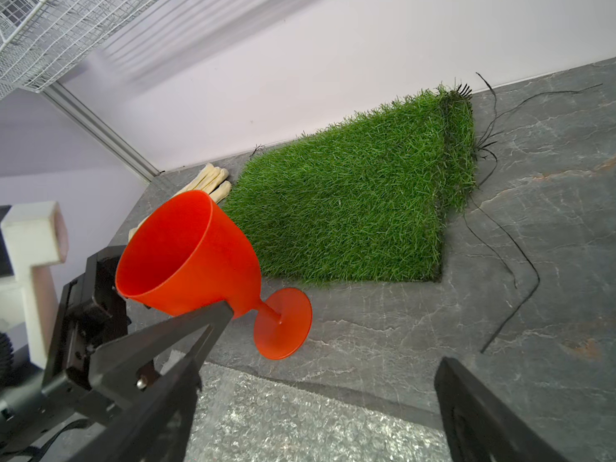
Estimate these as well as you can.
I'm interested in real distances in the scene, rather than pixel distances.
How far is the point at 571,219 from the point at 379,412? Use a full sentence.
Answer: Going straight from the point at 571,219 to the point at 379,412 covers 0.223 m.
Is the point at 185,185 more than 1 m from where the picture was taken? (Y/N)
Answer: N
The point at 329,269 is less than 0.1 m from camera, true? (Y/N)
Answer: N
